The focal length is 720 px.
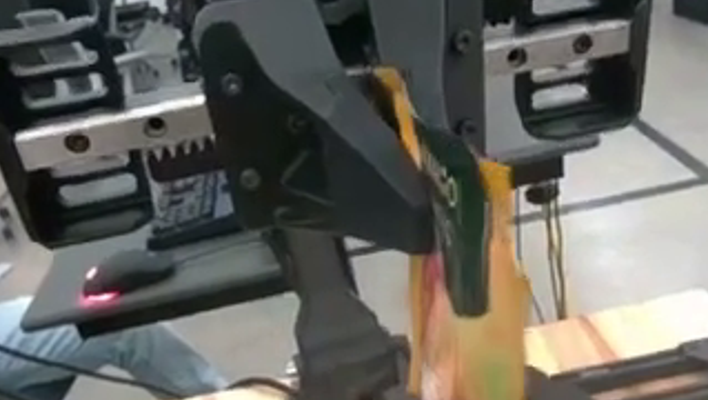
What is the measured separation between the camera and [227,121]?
18.2 cm

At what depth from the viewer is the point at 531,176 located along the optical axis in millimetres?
939

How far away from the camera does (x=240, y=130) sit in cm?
18.3

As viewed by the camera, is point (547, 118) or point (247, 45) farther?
point (547, 118)

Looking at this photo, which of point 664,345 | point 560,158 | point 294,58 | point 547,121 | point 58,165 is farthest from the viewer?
point 560,158

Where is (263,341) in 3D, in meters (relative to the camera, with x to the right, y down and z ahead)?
(-0.279, 0.437, 2.195)

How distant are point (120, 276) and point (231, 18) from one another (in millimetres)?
824

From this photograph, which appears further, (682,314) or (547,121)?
(682,314)

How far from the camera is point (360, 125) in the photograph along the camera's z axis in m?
0.150

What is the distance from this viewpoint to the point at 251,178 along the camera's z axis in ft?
0.614

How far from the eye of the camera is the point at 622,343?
2.419ft

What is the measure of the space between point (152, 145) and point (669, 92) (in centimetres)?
399.1

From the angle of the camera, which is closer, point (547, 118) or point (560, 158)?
point (547, 118)

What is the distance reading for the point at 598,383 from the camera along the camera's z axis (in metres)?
0.671

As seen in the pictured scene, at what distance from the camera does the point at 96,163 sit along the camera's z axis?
0.198 m

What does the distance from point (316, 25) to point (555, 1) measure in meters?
0.078

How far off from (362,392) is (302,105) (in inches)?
18.60

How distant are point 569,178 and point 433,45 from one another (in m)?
3.058

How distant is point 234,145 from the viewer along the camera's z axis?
0.604ft

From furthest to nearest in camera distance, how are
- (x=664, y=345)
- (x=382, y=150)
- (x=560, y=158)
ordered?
(x=560, y=158) → (x=664, y=345) → (x=382, y=150)

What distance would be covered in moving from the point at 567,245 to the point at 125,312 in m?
2.004

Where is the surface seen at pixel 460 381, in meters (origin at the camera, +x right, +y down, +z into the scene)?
(0.017, 0.029, 0.114)

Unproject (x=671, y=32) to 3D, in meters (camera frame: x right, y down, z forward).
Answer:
(2.064, -1.079, 4.739)
